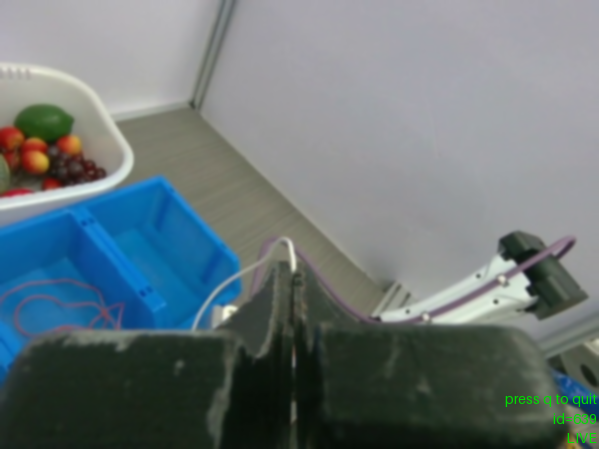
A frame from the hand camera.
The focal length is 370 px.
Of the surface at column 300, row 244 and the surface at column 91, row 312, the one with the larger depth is the surface at column 300, row 244.
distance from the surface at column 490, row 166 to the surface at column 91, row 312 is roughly 71.8 cm
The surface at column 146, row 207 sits 64.1 cm from the camera.
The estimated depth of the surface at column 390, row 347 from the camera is 3.3 cm.
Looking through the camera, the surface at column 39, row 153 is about 58.2 cm away.
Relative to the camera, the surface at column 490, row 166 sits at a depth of 67.8 cm.
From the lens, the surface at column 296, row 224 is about 87.7 cm away.
